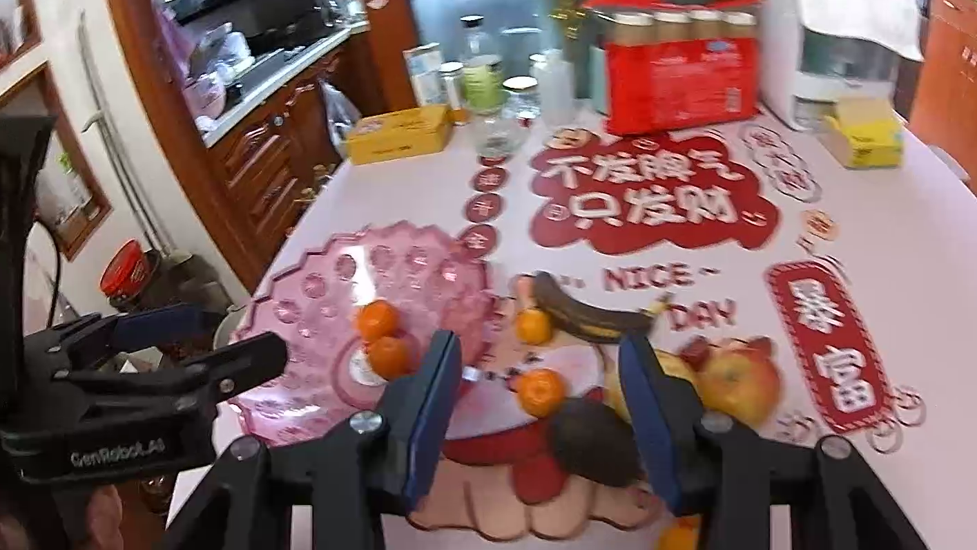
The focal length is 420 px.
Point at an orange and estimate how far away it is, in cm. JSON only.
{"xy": [539, 389], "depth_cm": 31.4}
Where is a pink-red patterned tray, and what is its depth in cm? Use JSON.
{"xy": [420, 271], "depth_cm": 42.4}
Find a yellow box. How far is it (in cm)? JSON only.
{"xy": [420, 130], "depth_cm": 67.3}
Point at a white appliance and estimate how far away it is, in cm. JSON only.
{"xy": [835, 27], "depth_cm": 46.7}
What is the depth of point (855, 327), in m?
0.34
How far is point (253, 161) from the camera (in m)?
1.27
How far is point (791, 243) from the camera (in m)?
0.44
